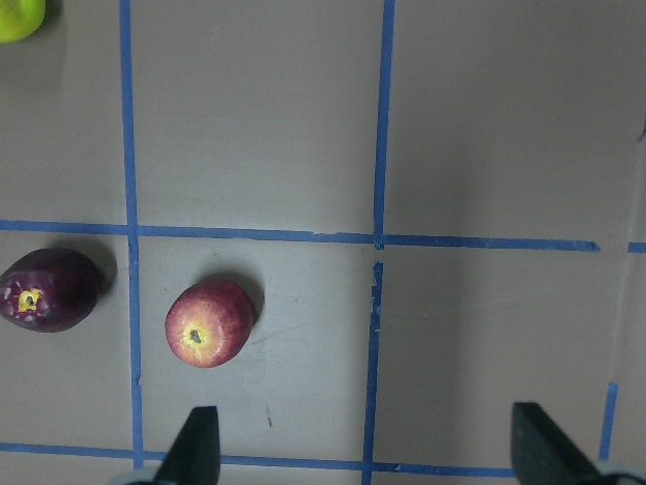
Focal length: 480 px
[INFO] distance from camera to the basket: no basket in view
[INFO] the point at (137, 363) camera range: 49.4 cm
[INFO] sensor-to-point at (215, 456) distance: 14.2 cm
[INFO] maroon apple position in the image: (43, 289)
[INFO] the point at (624, 315) / the green apple near (15, 11) distance: 61.3 cm
